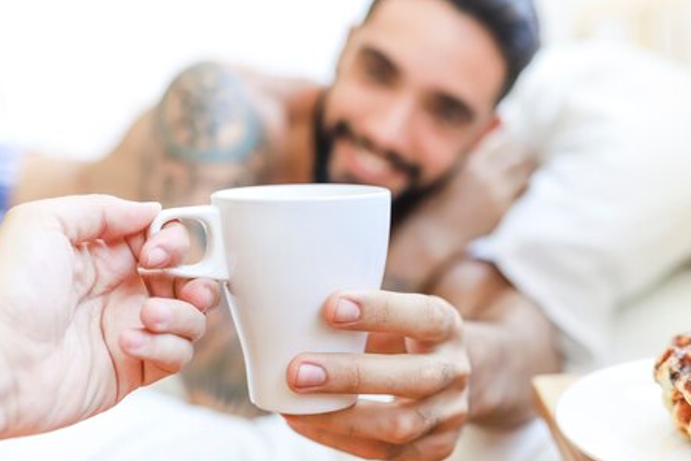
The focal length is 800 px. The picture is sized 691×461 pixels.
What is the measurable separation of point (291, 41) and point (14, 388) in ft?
1.33

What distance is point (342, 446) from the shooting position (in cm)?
41

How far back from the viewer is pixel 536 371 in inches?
21.0

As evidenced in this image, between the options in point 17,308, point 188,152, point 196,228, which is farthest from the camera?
point 188,152

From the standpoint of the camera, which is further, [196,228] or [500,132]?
[500,132]

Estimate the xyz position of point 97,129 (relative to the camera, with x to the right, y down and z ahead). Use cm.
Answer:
(-22, -9, 70)

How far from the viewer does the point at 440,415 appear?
0.41 metres

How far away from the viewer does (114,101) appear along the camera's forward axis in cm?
70

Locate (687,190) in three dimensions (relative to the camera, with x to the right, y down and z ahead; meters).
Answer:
(0.27, -0.03, 0.64)

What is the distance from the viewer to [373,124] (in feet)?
1.82

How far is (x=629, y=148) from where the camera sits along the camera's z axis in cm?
63

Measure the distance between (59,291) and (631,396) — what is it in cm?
25

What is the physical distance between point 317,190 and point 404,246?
0.61 feet

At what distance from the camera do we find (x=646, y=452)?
12.3 inches

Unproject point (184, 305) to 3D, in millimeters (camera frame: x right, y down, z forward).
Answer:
(-69, 32, 342)

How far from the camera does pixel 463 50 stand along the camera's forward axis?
54 cm

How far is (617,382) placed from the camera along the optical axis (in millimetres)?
374

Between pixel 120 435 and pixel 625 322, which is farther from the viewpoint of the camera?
pixel 625 322

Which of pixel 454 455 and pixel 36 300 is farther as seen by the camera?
pixel 454 455

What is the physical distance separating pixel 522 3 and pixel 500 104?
7 cm

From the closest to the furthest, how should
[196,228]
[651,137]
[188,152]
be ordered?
[196,228] → [188,152] → [651,137]

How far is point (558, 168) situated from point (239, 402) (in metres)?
0.32

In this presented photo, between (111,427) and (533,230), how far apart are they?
1.04 feet
